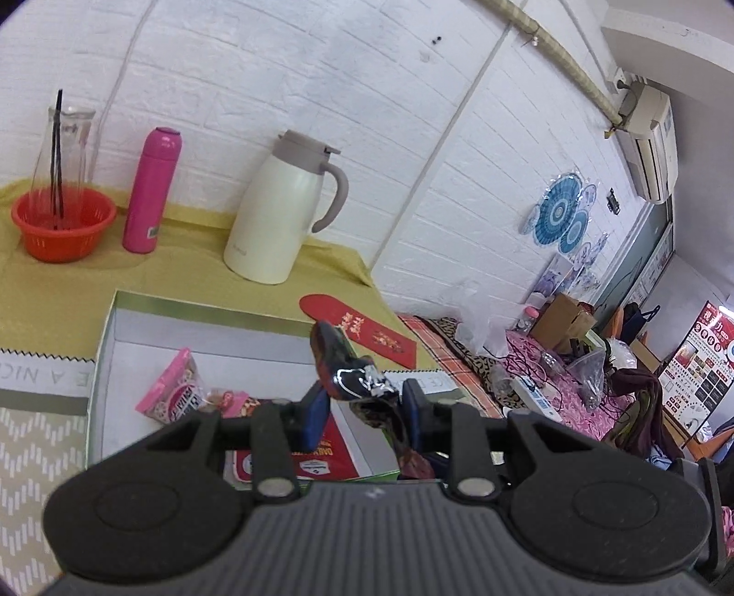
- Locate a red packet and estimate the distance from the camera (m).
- <329, 459>, 0.316 m
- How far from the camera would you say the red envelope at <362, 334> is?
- 0.581 m
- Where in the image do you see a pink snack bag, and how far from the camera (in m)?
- <176, 389>, 0.253 m
